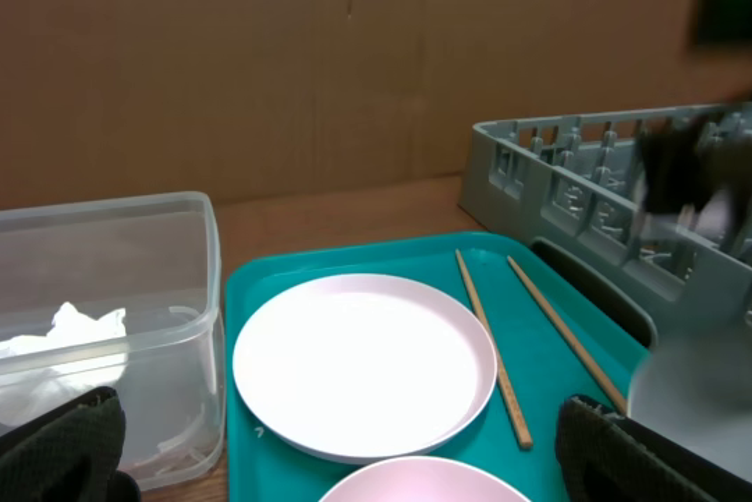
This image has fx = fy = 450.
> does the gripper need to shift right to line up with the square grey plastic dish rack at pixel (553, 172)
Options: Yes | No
Yes
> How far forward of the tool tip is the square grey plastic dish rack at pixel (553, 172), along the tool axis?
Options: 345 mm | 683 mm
345 mm
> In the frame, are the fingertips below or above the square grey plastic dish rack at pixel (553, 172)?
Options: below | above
below
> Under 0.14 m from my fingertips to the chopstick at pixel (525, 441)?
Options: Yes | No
No
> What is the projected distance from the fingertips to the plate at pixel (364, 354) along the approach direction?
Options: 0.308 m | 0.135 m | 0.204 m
0.204 m
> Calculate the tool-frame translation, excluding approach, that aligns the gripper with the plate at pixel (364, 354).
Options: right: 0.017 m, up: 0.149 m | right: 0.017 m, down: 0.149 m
right: 0.017 m, down: 0.149 m
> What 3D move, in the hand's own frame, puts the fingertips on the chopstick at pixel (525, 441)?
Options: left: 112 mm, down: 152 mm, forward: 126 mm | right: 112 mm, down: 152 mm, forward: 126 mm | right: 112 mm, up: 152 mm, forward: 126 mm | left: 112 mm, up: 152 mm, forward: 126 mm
right: 112 mm, down: 152 mm, forward: 126 mm
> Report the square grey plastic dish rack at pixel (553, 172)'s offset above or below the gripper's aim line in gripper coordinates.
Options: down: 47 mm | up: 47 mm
down: 47 mm
